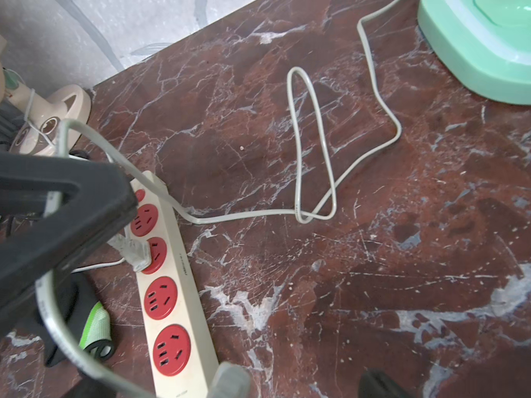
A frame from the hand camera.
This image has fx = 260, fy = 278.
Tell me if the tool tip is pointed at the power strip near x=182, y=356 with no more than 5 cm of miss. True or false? false
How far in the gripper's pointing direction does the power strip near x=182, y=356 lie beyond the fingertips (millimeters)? about 81 mm
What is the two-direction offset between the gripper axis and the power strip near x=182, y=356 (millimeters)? left 42 mm, down 88 mm
